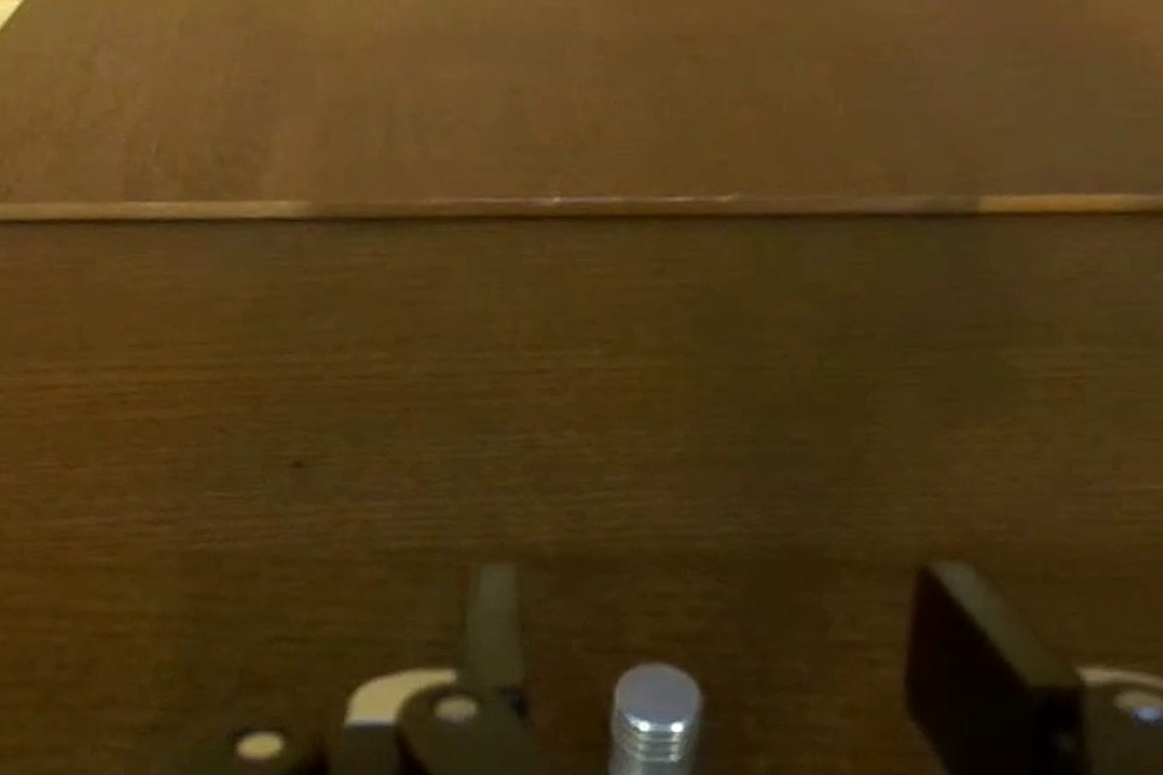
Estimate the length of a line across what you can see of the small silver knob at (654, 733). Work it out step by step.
Actual size ≈ 1.1 cm
Opposite edges: (610, 729), (697, 738)
Size in pixels = √((697 − 610)² + (738 − 729)²) = 87 px
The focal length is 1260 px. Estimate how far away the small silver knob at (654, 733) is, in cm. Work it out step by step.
Depth = focal length × actual size ÷ size in pixels = 1260 × 1.1 ÷ 87 = 15.9 cm
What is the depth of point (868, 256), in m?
0.285
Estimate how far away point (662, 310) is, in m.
0.268
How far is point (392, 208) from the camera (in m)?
0.302
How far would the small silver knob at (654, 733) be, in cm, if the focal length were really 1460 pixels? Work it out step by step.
Depth = focal length × actual size ÷ size in pixels = 1460 × 1.1 ÷ 87 = 18.5 cm
